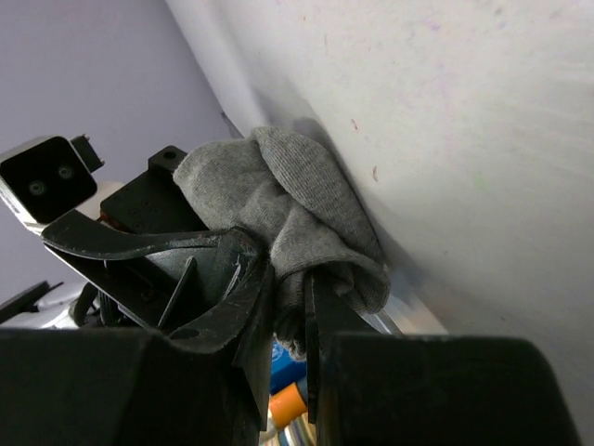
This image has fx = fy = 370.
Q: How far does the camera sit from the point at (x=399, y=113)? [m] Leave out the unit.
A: 0.071
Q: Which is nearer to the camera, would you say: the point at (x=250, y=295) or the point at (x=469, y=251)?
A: point at (x=469, y=251)
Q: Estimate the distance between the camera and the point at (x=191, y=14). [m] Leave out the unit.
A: 0.310
